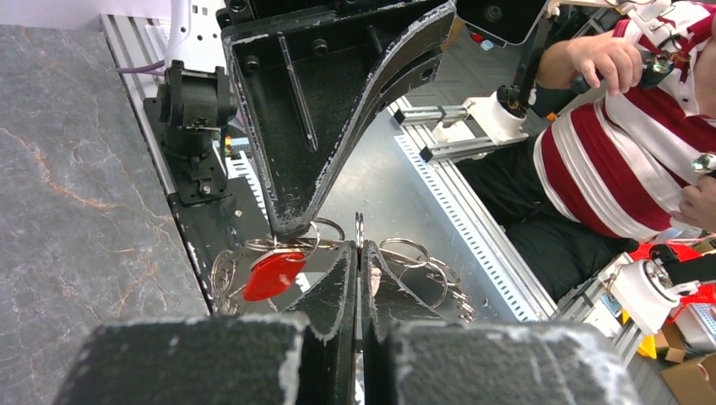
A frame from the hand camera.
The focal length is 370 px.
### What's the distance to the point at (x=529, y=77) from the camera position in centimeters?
~88.4 centimetres

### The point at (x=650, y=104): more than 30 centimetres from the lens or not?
Yes

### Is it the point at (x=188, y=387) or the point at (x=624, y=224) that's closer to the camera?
The point at (x=188, y=387)

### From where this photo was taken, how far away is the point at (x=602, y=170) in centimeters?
~78.3 centimetres

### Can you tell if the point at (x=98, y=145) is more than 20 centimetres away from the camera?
Yes

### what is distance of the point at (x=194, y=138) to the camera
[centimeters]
~49.3 centimetres

